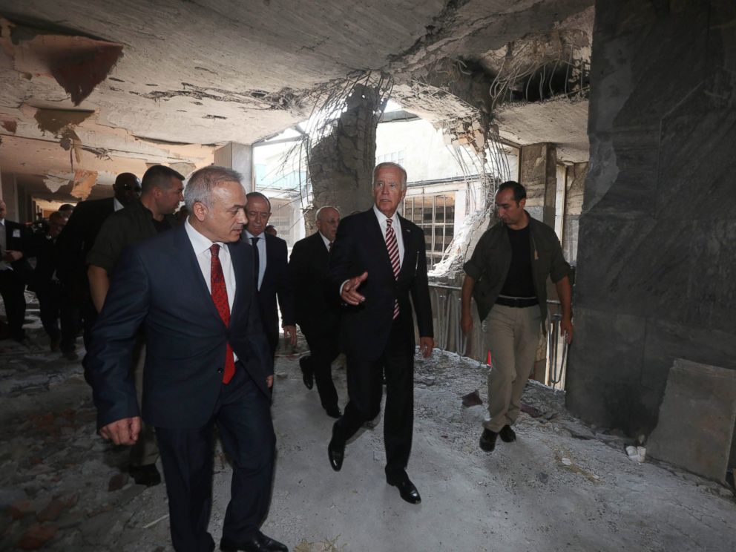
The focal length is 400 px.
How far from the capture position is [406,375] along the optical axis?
2.51 metres

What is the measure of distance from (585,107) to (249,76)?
483 cm

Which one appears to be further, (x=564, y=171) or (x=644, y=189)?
(x=564, y=171)

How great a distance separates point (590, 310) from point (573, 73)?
368 cm

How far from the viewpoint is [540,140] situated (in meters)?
7.95

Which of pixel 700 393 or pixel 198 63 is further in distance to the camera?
pixel 198 63

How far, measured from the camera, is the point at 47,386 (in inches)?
164

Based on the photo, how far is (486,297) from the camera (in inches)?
127

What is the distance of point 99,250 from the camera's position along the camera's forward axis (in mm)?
2438

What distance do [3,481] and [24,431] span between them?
78 cm

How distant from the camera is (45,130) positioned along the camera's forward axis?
5805 millimetres

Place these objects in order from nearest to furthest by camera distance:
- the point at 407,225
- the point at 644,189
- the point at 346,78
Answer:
the point at 407,225, the point at 644,189, the point at 346,78

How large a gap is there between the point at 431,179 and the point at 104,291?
10.0 m

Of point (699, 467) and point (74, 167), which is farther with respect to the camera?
point (74, 167)

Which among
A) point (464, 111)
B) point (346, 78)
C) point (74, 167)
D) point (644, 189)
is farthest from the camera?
point (74, 167)

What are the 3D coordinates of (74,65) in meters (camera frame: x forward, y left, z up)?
(4.02, 2.94, 2.11)

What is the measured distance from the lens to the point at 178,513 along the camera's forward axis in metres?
1.77

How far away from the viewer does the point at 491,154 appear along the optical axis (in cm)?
718

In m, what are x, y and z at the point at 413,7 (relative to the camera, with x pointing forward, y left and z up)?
(3.30, -0.38, 2.21)

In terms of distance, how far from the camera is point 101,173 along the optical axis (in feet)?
32.1

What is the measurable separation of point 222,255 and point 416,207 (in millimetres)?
10546

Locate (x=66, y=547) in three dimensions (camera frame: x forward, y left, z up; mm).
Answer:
(2062, 1552, -1395)

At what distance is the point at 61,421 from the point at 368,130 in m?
4.44
